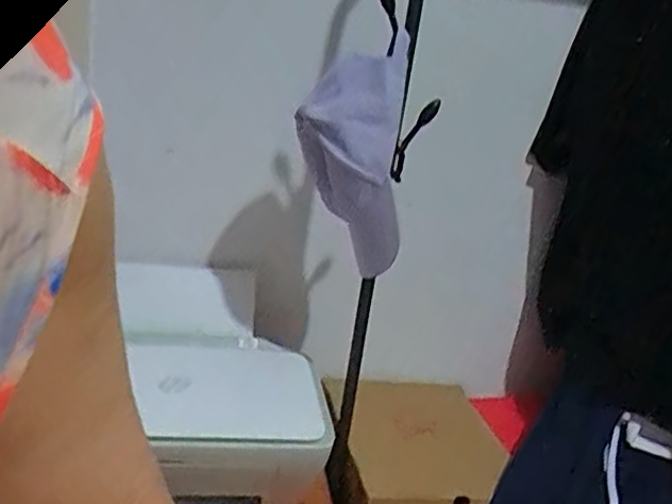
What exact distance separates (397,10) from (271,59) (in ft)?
0.797

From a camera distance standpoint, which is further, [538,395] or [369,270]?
[538,395]

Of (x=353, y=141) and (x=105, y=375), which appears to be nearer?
(x=105, y=375)

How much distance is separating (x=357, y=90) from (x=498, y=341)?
1.894 ft

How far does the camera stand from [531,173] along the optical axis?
107.8 centimetres

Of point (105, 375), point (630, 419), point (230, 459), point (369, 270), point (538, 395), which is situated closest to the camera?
point (105, 375)

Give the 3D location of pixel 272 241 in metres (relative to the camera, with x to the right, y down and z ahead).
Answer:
(-0.111, -0.018, 1.200)

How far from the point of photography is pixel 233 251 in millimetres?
1122

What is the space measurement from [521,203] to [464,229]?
16.2cm

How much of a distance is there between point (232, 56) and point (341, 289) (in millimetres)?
403

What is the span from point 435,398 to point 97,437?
861 mm

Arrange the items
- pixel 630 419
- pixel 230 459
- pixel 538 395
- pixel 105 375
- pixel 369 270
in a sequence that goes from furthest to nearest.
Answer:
pixel 538 395, pixel 630 419, pixel 369 270, pixel 230 459, pixel 105 375

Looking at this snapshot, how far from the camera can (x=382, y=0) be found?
87.2 centimetres

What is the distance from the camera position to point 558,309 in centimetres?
110.7

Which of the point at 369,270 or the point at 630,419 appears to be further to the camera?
the point at 630,419

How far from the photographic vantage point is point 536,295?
1.137m

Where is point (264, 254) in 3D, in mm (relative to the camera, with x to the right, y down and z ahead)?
(-129, 5, 1230)

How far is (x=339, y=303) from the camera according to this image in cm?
110.4

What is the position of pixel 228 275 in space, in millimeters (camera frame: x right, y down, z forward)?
(-175, 39, 1116)

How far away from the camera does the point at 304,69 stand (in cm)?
100.8

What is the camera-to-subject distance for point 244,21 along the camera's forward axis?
1040 mm

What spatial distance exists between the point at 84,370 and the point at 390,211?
583 mm

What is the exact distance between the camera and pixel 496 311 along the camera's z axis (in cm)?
122.6
